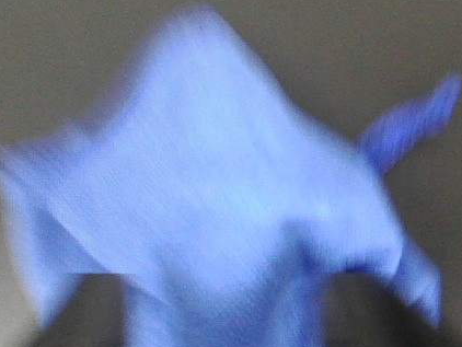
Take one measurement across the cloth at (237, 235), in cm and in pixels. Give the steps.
Real size ≈ 16.2 cm
Edges: (4, 215), (421, 252)
Apparent size = √((421 - 4)² + (252 - 215)²) = 419 px
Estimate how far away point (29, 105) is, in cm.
23.7
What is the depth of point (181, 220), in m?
0.194
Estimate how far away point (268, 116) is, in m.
0.203
